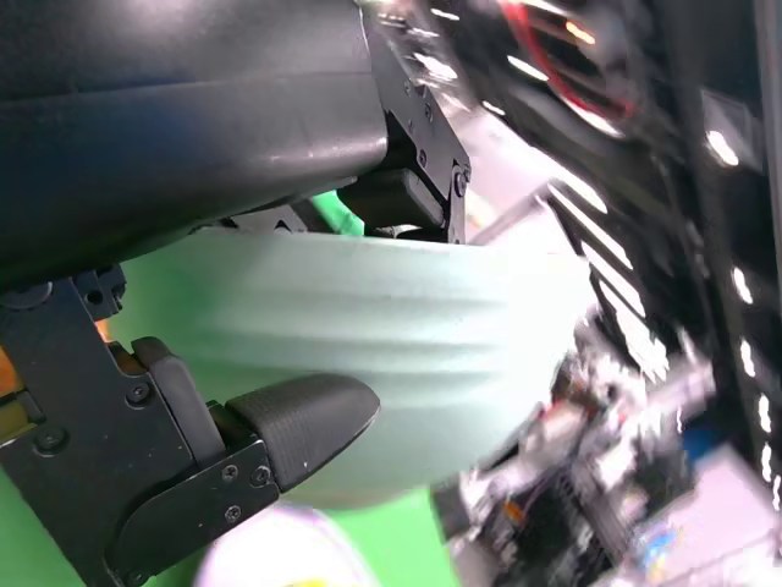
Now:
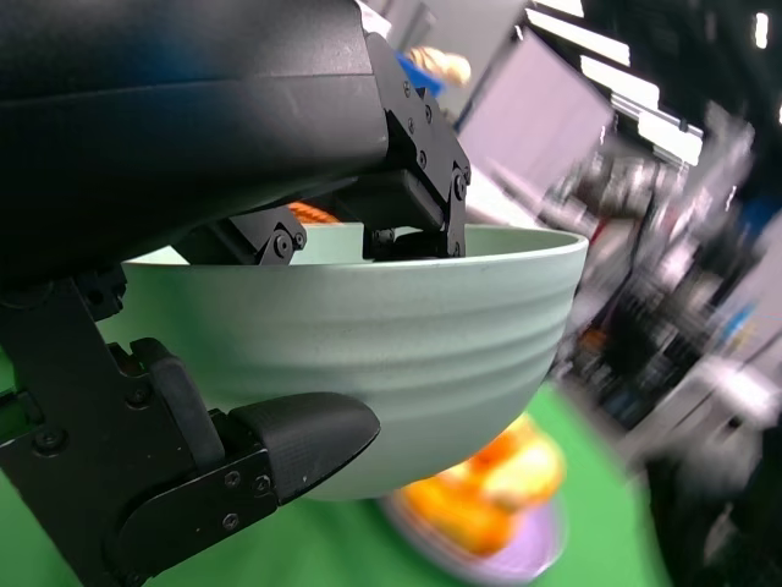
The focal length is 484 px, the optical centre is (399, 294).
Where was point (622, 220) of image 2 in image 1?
[575, 404]
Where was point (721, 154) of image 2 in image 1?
[681, 373]
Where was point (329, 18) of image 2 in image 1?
moved
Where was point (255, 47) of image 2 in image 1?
on the gripper
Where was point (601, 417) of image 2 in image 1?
out of view
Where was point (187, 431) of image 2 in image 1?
on the gripper
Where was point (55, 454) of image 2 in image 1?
on the gripper
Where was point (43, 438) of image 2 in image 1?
on the gripper
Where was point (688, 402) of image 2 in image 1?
out of view
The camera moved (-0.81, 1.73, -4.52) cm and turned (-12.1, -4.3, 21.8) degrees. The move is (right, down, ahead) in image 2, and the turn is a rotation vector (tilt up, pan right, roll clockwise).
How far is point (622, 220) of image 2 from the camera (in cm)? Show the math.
In image 1: (575, 404)
Lens distortion: small
Corrected for the turn = (575, 404) rotated by (12.1, 4.3, -21.8) degrees = (624, 223)
Shift in y = 223 - 220 = 3 px, too small to triangulate
Depth: about 267.6 cm
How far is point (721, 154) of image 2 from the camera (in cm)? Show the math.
In image 1: (681, 373)
Lens distortion: small
Corrected for the turn = (681, 373) rotated by (12.1, 4.3, -21.8) degrees = (725, 150)
Shift in x = 725 - 721 = 4 px, too small to triangulate
Depth: about 227.3 cm
